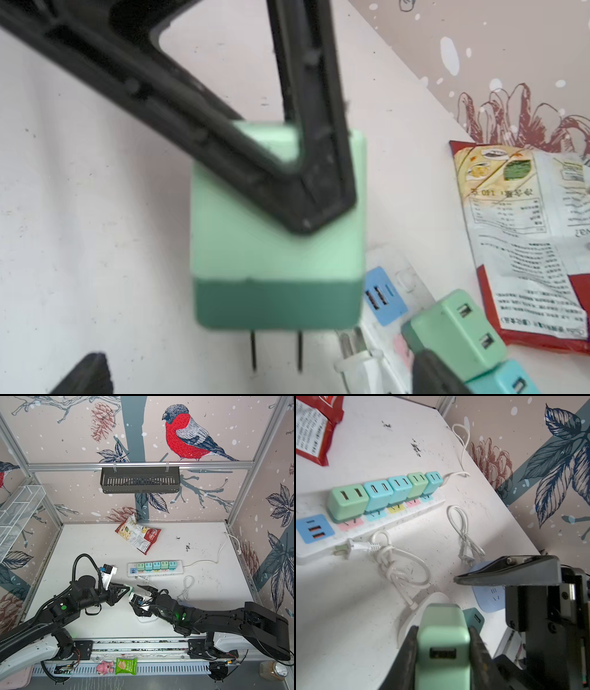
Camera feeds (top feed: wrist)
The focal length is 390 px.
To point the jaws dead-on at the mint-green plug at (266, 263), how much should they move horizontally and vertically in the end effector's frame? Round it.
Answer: 0 cm right and 3 cm up.
